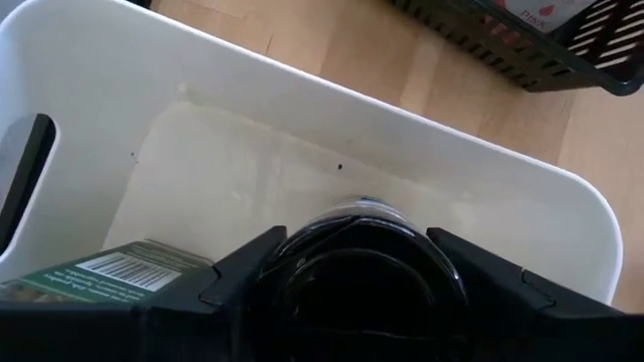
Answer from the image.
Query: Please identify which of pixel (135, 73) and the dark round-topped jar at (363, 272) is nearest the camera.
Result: the dark round-topped jar at (363, 272)
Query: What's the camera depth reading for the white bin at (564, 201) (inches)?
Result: 4.1 inches
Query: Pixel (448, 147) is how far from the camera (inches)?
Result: 4.2 inches
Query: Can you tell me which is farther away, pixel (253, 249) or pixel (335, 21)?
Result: pixel (335, 21)
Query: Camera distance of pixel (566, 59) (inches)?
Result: 5.1 inches
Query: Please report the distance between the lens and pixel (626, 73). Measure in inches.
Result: 5.1 inches
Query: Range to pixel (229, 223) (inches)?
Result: 6.6 inches
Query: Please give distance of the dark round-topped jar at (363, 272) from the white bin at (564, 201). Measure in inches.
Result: 3.1 inches
